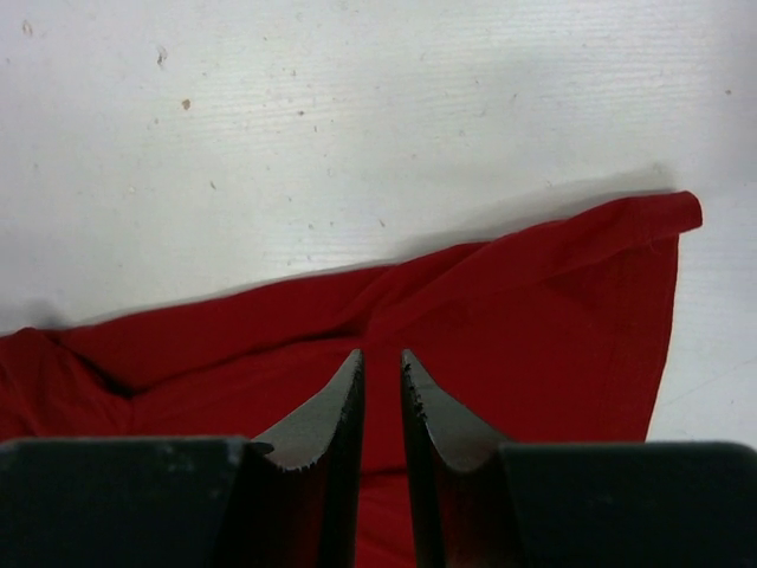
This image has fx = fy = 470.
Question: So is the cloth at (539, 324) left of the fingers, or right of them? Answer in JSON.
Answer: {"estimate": "right"}

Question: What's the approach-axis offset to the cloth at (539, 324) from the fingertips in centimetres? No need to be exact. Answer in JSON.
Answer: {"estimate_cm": 7}

